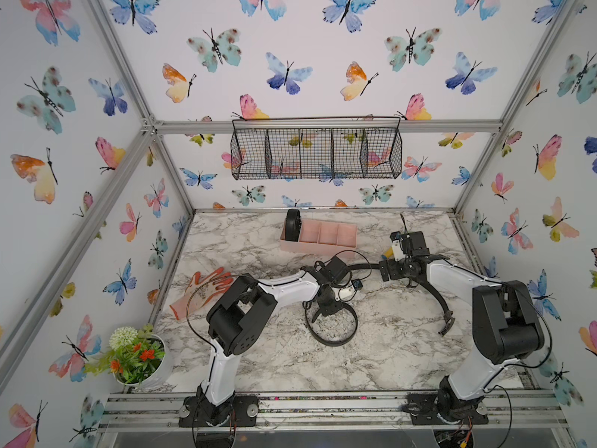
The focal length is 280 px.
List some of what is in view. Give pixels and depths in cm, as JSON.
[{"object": "aluminium base rail", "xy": [367, 410], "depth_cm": 76.6}]
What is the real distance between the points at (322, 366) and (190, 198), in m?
0.874
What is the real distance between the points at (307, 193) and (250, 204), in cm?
25.8
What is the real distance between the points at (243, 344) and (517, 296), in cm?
49.8
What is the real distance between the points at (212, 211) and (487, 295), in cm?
109.9
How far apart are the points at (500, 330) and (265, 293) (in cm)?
41.9
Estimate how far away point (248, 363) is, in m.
0.835
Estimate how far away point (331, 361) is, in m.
0.840
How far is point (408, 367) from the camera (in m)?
0.829
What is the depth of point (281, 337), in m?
0.884
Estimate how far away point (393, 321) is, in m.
0.919
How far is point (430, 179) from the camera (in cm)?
116.0
